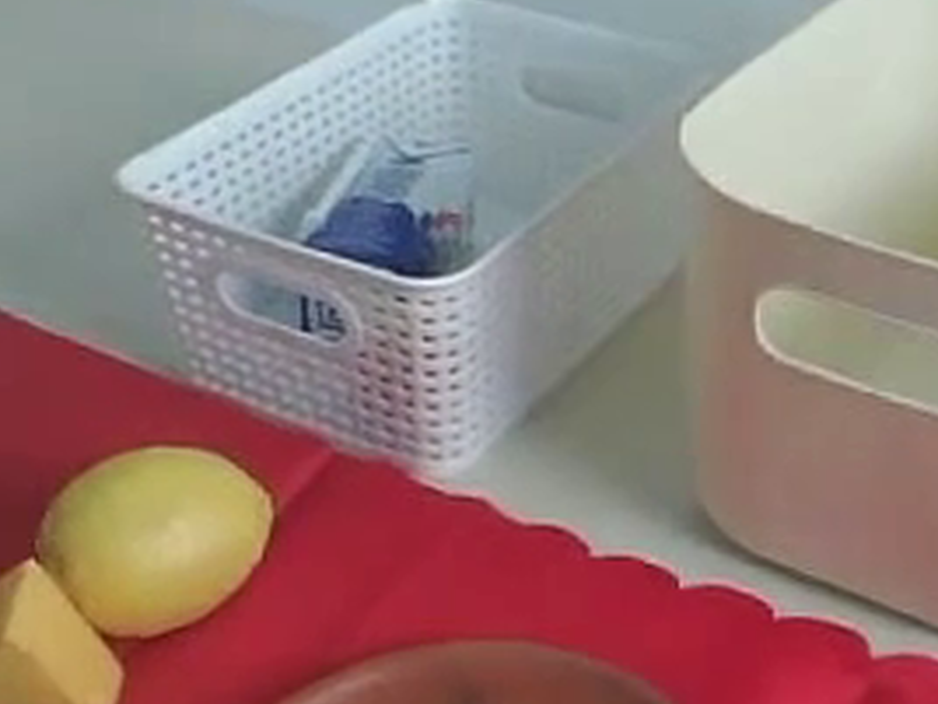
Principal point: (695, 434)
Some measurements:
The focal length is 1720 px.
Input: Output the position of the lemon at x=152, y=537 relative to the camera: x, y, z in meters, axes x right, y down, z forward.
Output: [-0.163, 0.031, 0.523]
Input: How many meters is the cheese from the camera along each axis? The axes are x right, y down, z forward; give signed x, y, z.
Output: [-0.193, 0.068, 0.491]
